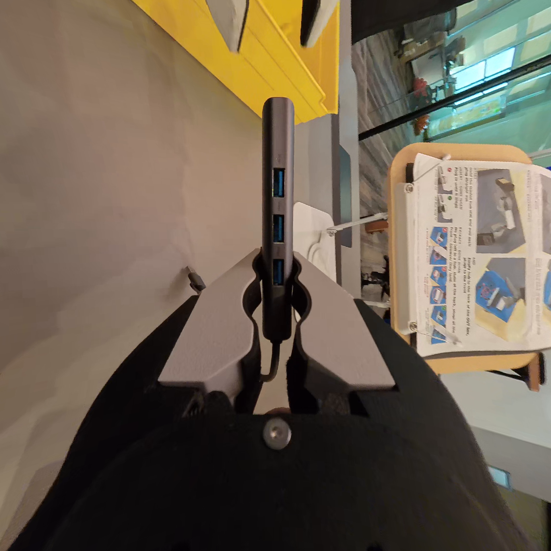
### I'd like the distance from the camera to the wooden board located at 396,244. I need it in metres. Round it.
0.33 metres

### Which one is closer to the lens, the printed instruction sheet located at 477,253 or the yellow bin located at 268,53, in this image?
the yellow bin

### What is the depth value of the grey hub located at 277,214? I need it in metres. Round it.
0.11 metres

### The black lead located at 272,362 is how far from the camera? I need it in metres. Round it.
0.12 metres

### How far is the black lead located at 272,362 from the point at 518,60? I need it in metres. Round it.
7.18 metres

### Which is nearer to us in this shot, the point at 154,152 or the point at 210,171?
the point at 154,152

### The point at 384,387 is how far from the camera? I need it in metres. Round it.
0.06 metres

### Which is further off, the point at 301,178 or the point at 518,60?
the point at 518,60

